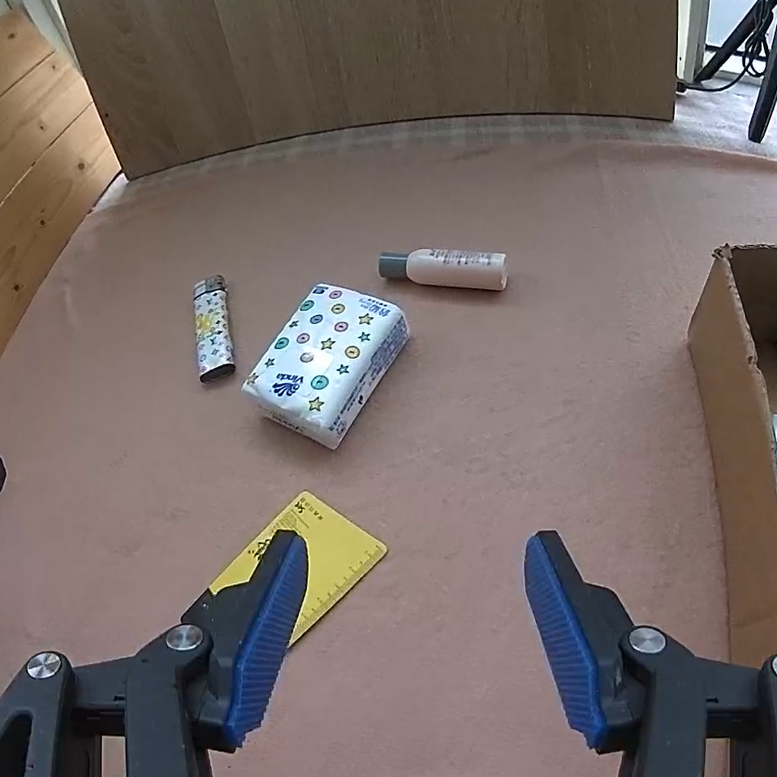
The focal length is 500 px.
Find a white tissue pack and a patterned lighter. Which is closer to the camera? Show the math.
White tissue pack: at (341, 338), depth ≈ 23.7 cm
Patterned lighter: at (215, 356), depth ≈ 27.1 cm
Compare the depths: 23.7 < 27.1
Closer: white tissue pack
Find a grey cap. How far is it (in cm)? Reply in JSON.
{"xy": [391, 265], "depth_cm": 27.7}
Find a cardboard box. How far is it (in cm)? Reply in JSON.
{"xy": [738, 407], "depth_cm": 16.8}
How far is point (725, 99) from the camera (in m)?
0.35
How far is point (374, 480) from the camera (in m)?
0.23
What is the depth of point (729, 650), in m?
0.16
